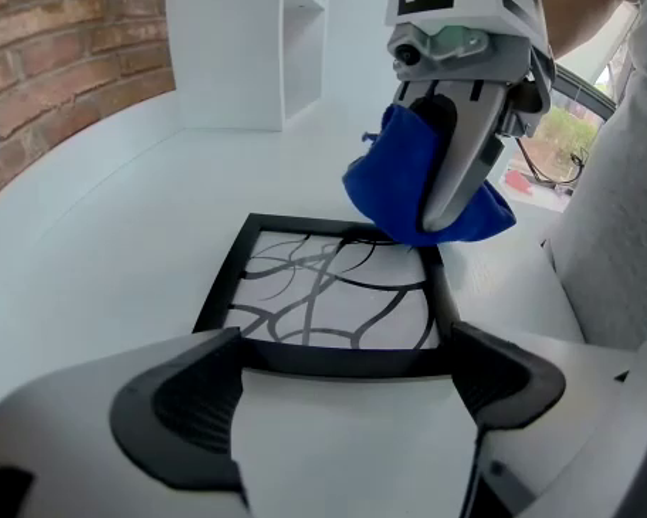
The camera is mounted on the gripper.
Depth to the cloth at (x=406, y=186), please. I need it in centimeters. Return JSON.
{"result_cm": 11.5}
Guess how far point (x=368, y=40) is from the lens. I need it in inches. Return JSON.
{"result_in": 14.5}
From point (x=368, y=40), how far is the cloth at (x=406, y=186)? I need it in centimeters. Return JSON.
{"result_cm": 57.1}
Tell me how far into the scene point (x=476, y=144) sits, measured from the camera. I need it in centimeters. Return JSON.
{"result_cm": 8.8}
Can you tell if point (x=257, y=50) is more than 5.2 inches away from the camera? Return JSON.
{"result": true}
